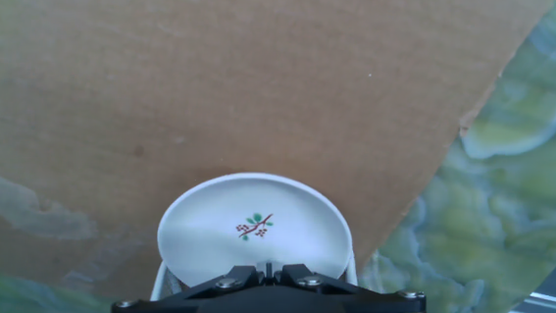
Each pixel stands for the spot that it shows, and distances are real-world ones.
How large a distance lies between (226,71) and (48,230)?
6.15 inches

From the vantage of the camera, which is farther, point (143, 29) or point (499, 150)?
point (499, 150)

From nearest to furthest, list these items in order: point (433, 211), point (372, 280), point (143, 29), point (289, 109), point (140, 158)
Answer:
point (143, 29)
point (289, 109)
point (140, 158)
point (433, 211)
point (372, 280)

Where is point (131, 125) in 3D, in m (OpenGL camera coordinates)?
(-0.070, 0.015, -0.213)

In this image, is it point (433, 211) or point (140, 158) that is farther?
point (433, 211)

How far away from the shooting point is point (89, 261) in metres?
0.28

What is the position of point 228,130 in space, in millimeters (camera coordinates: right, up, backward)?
(-24, 12, -212)

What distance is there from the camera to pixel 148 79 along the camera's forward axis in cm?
19.7

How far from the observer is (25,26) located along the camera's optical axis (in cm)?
18.4

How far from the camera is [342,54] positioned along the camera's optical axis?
0.609 ft

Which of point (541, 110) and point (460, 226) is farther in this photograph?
point (460, 226)

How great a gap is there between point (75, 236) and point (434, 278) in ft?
0.73

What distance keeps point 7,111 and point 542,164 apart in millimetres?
264

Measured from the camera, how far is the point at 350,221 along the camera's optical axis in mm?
249

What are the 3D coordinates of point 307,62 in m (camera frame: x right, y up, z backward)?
(0.013, 0.040, -0.188)

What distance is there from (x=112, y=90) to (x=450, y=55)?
14.9 centimetres

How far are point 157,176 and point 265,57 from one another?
90mm

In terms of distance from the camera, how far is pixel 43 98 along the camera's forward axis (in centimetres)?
20.6

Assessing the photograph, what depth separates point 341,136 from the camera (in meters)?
0.21

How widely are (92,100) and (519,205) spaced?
22.7cm

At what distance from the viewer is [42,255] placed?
0.916ft

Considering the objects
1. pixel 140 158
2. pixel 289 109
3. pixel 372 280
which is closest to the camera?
pixel 289 109

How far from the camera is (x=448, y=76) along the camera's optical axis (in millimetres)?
192
